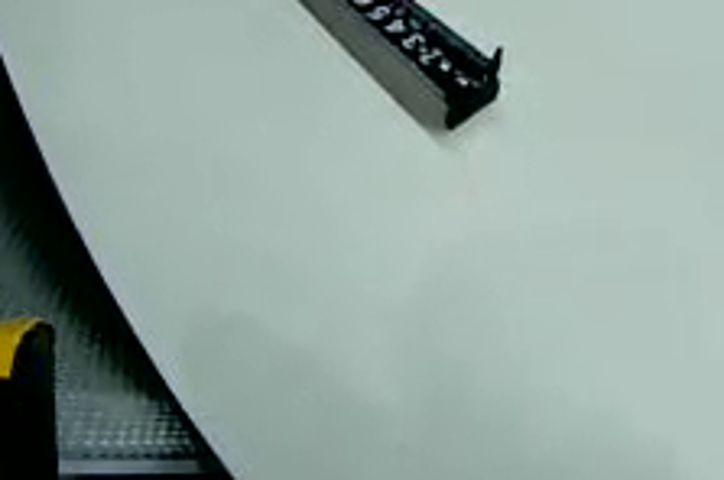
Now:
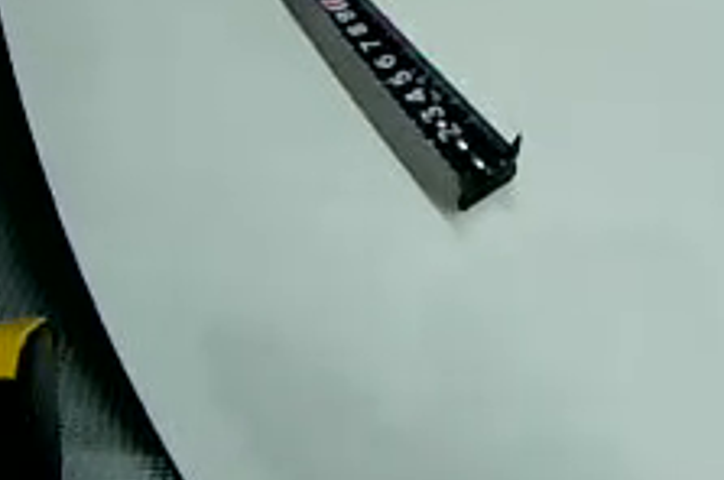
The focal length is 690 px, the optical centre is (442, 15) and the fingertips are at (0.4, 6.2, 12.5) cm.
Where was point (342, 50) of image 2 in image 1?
out of view
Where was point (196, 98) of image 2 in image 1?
[180, 52]
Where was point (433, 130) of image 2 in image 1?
[416, 55]
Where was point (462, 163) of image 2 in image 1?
[447, 83]
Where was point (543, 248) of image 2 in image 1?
[534, 172]
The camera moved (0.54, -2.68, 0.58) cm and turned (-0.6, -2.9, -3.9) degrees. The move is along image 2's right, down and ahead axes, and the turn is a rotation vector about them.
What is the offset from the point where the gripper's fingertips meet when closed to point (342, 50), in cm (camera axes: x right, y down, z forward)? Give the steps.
Match in image 1: out of view, so can't triangulate
Depth by eye ≈ 26.1 cm
Right of the camera = (x − centre x) × depth ÷ focal length = (342 − 442) × 26.1 ÷ 690 = -3.8 cm
Down from the camera = (y − centre y) × depth ÷ focal length = (50 − 15) × 26.1 ÷ 690 = 1.3 cm
From the fingertips = (right, down, depth) − fingertips = (-3.8, 1.3, 26.1) − (0.4, 6.2, 12.5) = (-4.2, -4.9, 13.6) cm
Would closing now pinch that exact spot? no
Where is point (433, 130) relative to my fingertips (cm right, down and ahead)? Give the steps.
Match in image 1: (416, 55)
Lens distortion: small
With the camera's turn undone = (416, 55) rotated by (0.6, 2.9, 3.9) degrees = (449, 47)
Disparity in y = 47 − 130 = -83 px
Pixels from centre = 47 − 15 = 32 px
Depth = (focal length × move down − pixels from centre × move ahead) ÷ disparity = (690 × (-2.68) − 32 × 0.58) ÷ (-83) = (-1849.2 − 18.56) ÷ (-83) = -1867.76 ÷ (-83) = 22.5 cm
Right of the camera = (x − centre x) × depth ÷ focal length = (433 − 442) × 22.5 ÷ 690 = -0.3 cm
Down from the camera = (y − centre y) × depth ÷ focal length = (130 − 15) × 22.5 ÷ 690 = 3.8 cm
From the fingertips = (right, down, depth) − fingertips = (-0.3, 3.8, 22.5) − (0.4, 6.2, 12.5) = (-0.7, -2.4, 10.0) cm
Would closing now pinch that exact spot? no
